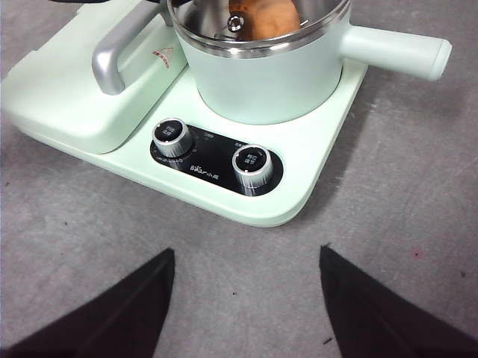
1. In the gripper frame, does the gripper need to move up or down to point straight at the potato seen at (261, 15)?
up
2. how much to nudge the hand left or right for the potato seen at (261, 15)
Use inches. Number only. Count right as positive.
0.5
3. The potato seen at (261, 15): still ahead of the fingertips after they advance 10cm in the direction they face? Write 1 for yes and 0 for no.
1
